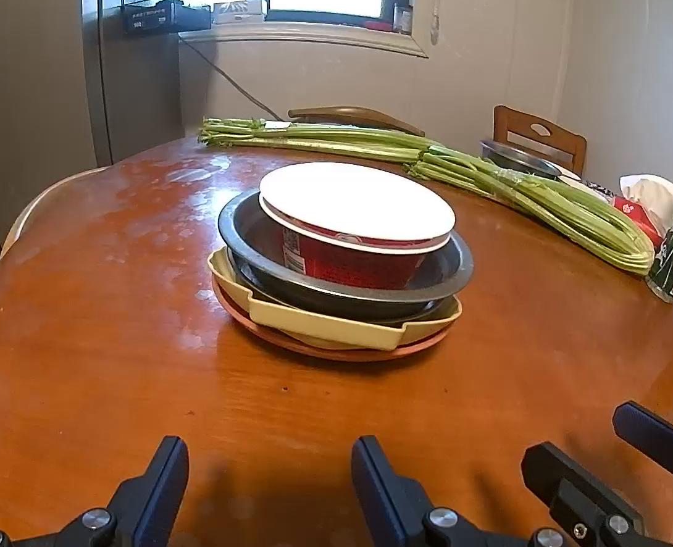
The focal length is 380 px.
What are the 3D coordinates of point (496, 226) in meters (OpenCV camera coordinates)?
(0.207, -0.067, 0.462)

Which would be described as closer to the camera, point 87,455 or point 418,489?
point 418,489

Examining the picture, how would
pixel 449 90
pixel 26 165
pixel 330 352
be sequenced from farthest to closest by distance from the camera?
1. pixel 449 90
2. pixel 26 165
3. pixel 330 352

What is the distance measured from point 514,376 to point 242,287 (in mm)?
185

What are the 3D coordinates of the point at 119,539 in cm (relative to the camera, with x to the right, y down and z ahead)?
(-4.5, 5.5, 5.5)

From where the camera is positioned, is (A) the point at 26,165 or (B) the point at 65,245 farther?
(A) the point at 26,165

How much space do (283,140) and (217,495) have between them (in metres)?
0.57

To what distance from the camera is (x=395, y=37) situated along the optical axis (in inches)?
48.79

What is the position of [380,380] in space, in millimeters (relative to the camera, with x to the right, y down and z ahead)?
(26, 61, 212)

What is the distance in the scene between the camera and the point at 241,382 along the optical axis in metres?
0.20

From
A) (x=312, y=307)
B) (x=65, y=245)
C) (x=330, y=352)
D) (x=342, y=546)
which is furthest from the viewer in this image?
(x=65, y=245)

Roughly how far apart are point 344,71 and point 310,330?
4.580 feet

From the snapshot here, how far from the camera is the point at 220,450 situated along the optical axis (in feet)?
0.52

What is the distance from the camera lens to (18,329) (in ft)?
0.65

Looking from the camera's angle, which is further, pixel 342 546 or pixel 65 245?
pixel 65 245

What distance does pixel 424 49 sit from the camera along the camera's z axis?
126.0cm

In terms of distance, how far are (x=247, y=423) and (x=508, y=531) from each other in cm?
14.4

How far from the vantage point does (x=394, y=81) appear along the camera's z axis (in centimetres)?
133.1

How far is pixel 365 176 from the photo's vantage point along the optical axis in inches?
9.47

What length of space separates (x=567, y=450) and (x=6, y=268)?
0.48 metres

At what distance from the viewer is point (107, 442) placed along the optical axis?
0.480 feet

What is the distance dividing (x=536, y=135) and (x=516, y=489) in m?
1.40

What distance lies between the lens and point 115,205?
14.97 inches
